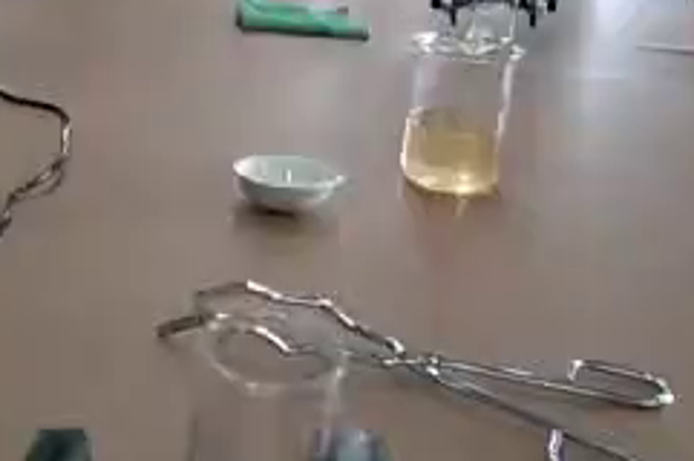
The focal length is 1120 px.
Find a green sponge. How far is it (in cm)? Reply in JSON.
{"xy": [277, 18], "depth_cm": 125.6}
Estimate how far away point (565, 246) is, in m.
0.686
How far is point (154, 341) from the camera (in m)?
0.513
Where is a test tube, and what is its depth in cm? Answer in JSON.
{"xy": [263, 396], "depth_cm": 13.4}
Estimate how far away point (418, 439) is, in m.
0.454
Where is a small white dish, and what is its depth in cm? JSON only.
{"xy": [289, 185], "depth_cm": 67.6}
